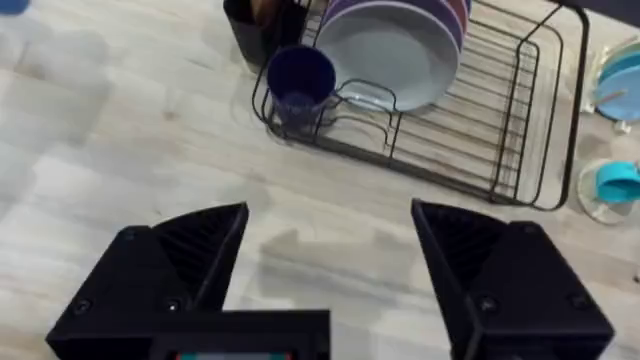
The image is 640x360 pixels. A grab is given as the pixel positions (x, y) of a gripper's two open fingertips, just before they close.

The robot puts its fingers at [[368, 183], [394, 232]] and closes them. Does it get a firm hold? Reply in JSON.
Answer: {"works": false, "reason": "misses"}

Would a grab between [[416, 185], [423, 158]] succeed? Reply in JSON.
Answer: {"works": true}

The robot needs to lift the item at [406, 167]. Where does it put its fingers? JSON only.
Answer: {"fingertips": [[421, 154], [448, 199]]}

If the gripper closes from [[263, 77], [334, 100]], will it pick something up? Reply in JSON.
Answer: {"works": true}

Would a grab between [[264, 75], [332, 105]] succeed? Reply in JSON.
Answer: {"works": true}

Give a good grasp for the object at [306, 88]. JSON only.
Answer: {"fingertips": [[260, 83], [335, 100]]}

